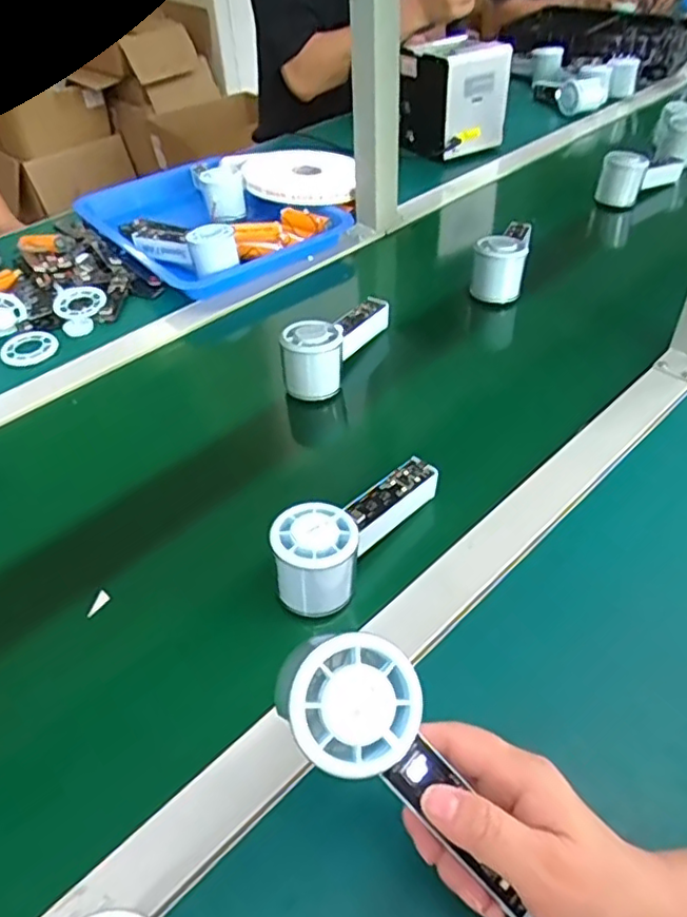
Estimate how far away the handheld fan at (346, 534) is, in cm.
46.8
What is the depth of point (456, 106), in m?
0.940
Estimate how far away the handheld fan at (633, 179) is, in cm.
89.9
